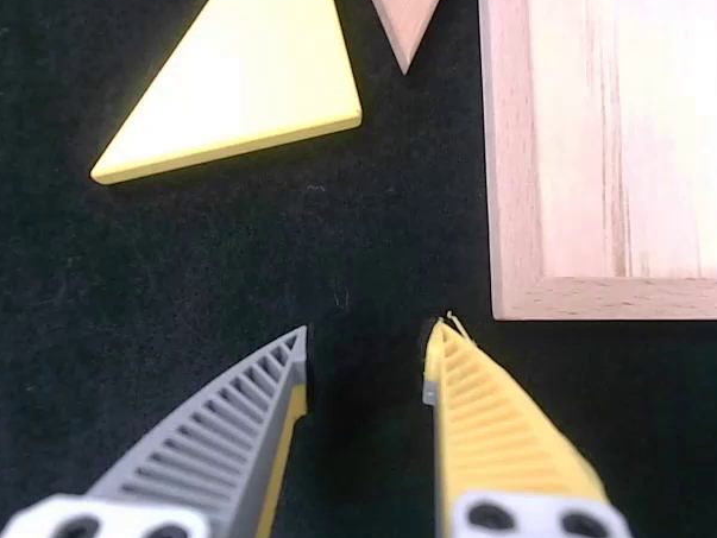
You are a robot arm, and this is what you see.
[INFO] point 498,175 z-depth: 14.2 centimeters
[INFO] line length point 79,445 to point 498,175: 12.6 centimeters
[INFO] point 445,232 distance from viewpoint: 14.1 centimeters
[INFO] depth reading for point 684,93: 14.8 centimeters
